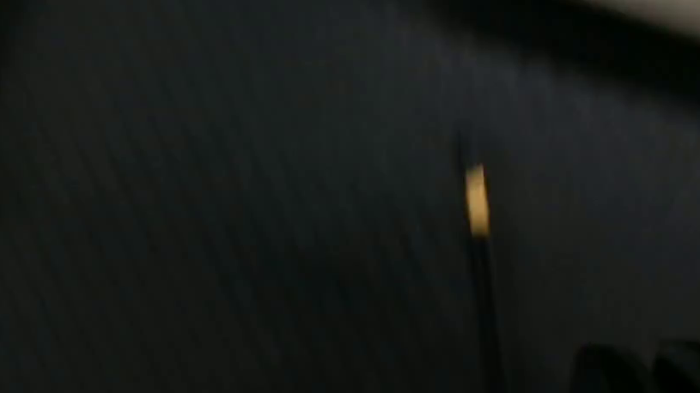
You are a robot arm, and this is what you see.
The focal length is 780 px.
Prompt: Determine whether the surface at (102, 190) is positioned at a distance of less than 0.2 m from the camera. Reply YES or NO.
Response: NO

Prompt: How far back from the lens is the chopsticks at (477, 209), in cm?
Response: Approx. 28.0 cm

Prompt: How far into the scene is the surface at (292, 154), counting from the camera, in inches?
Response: Approx. 11.1 in

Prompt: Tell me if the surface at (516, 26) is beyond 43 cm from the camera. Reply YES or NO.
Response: NO

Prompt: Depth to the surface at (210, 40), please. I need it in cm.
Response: Approx. 27.9 cm

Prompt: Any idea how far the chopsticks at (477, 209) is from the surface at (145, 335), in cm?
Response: Approx. 13.4 cm

